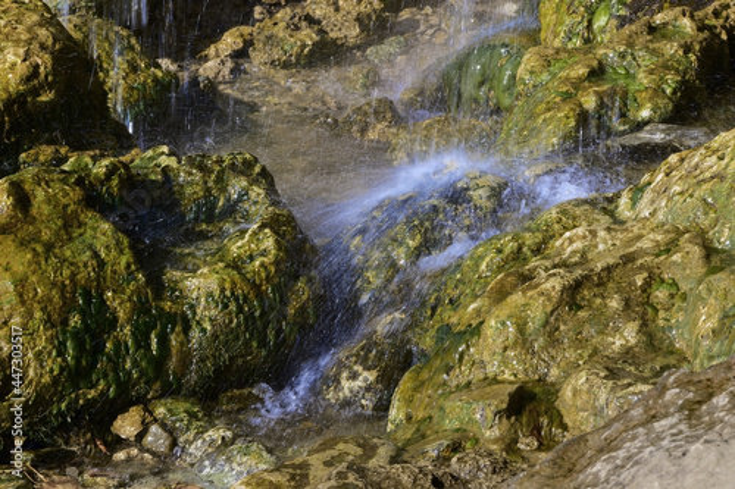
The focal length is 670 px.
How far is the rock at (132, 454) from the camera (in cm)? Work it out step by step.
Edge pixels: (111, 458), (159, 459)
Actual span: about 35.4 cm
Span in pixels = sqrt((159 - 111)^2 + (459 - 458)^2) = 48 px
Depth = focal length * actual span / span in pixels = 670 * 35.4 / 48 = 494.1 cm
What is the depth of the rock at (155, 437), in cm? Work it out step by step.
Edge pixels: (145, 433), (173, 448)
Actual span: about 24.6 cm
Span in pixels = sqrt((173 - 145)^2 + (448 - 433)^2) = 32 px
Depth = focal length * actual span / span in pixels = 670 * 24.6 / 32 = 515.1 cm
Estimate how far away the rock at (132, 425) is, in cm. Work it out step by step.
Edge pixels: (145, 407), (118, 437)
Actual span: about 31.6 cm
Span in pixels = sqrt((145 - 118)^2 + (437 - 407)^2) = 40 px
Depth = focal length * actual span / span in pixels = 670 * 31.6 / 40 = 529.3 cm
